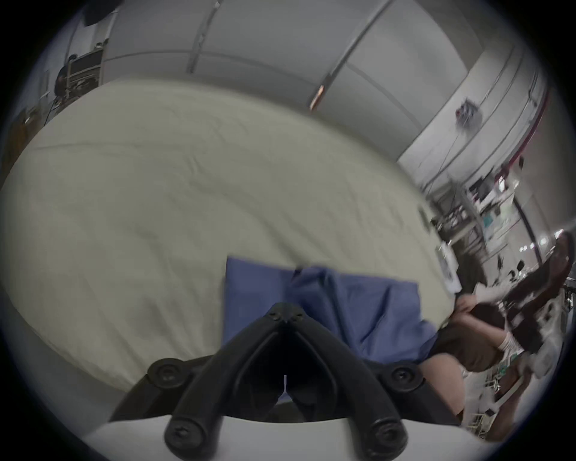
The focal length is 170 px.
<question>Could you figure out which of the point at 225,141 and the point at 425,141 is farther away?</question>
<answer>the point at 425,141</answer>
<question>Could you figure out which of the point at 425,160 and the point at 298,334 is farther away?</question>
<answer>the point at 425,160</answer>
<question>Could you figure out which of the point at 329,109 and the point at 274,80 is farther away?</question>
<answer>the point at 329,109</answer>
<question>Depth reading at the point at 218,366, in cm?</question>
<answer>5.0 cm</answer>
<question>How long would a straight line from the point at 225,141 to the point at 425,141 be, in cm?</question>
<answer>278.3 cm</answer>
<question>What's the spatial distance between the point at 329,109 and the point at 298,334, in cm?</question>
<answer>156.8 cm</answer>
